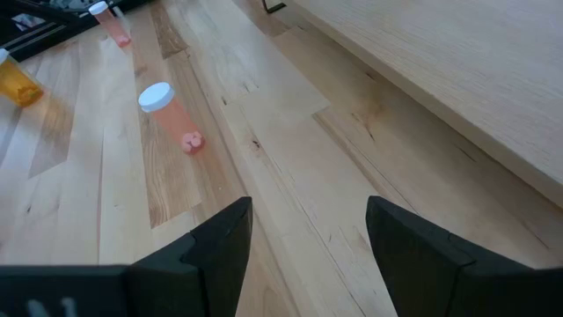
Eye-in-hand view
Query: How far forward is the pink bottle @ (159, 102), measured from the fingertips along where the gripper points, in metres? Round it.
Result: around 0.12 metres
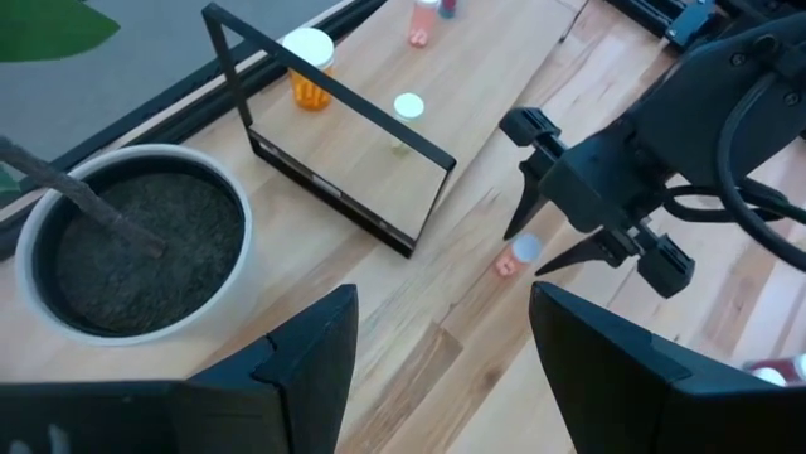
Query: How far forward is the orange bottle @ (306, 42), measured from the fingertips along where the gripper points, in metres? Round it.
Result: around 0.30 metres
